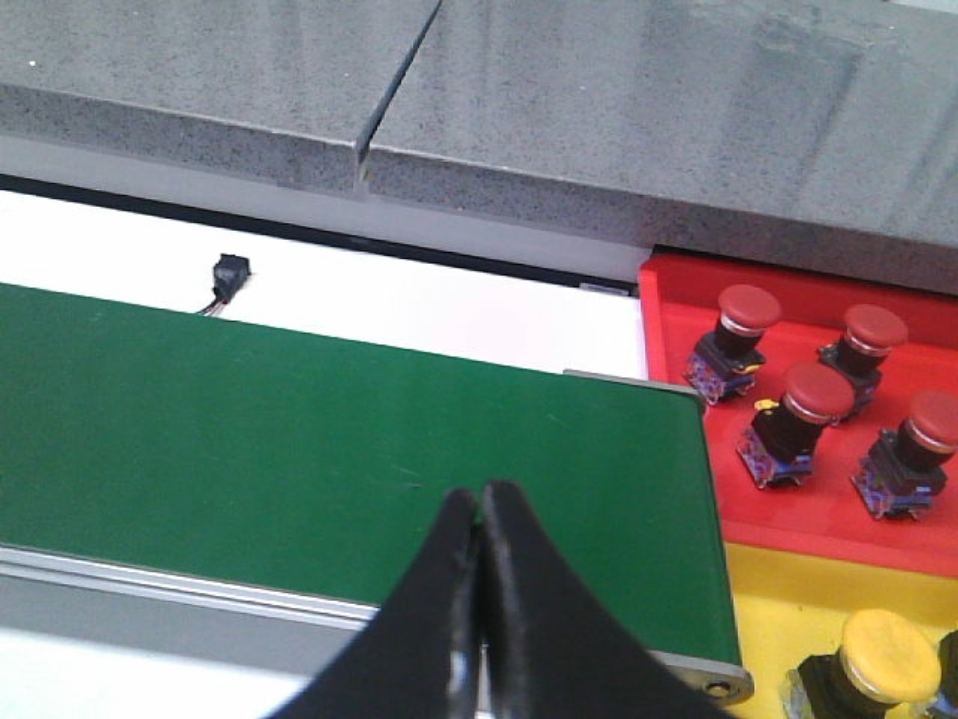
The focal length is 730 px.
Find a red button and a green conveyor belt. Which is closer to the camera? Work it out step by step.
Red button: at (746, 306), depth ≈ 45.4 cm
Green conveyor belt: at (177, 442), depth ≈ 34.1 cm
Compare the depths: 34.1 < 45.4
Closer to the camera: green conveyor belt
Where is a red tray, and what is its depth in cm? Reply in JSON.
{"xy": [819, 517], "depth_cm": 43.3}
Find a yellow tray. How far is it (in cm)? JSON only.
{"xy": [797, 599], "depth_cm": 39.0}
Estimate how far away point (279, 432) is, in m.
0.352
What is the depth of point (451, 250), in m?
0.585
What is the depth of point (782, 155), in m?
0.583
